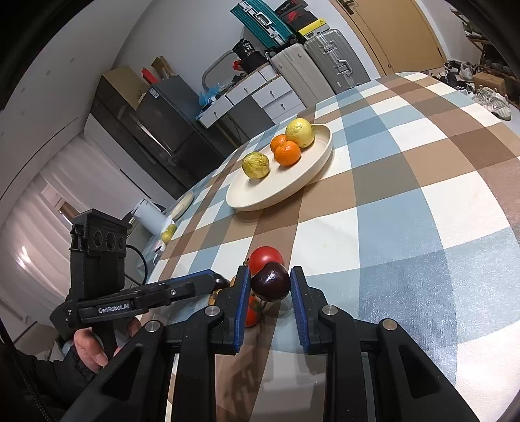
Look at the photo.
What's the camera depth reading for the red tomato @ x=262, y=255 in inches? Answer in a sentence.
That's 6.8 inches.
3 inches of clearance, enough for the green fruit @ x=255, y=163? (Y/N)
Y.
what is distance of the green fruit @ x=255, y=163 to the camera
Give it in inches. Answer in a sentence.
Its depth is about 12.3 inches.
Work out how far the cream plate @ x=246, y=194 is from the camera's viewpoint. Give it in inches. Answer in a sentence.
The depth is 13.2 inches.
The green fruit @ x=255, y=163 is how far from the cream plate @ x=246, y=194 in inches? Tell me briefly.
Looks like 2.2 inches.
